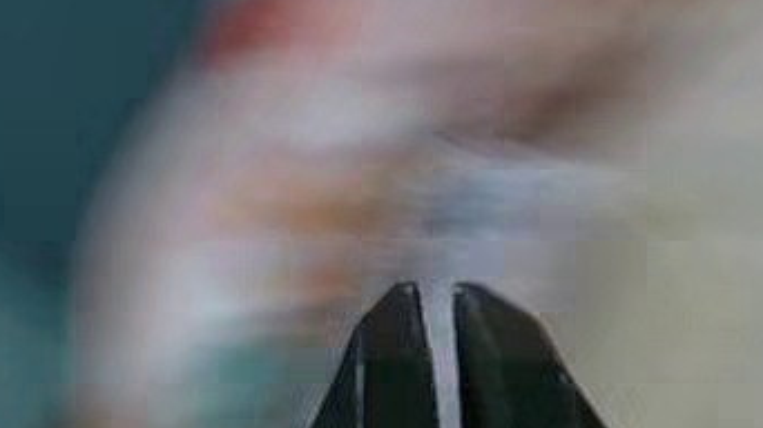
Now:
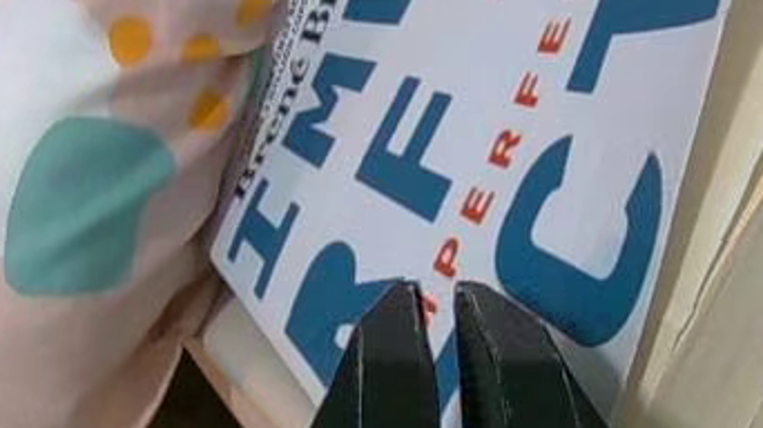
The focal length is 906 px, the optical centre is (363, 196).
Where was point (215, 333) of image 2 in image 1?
out of view
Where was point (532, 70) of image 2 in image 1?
hidden
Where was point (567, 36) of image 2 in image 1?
hidden
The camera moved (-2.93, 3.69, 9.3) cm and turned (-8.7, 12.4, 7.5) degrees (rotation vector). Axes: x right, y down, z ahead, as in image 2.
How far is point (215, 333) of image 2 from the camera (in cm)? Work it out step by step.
Same point in image 1: out of view, so can't triangulate
Depth ≈ 25.8 cm
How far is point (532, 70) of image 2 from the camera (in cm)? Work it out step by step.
Same point in image 1: hidden, so can't triangulate
Depth ≈ 14.2 cm
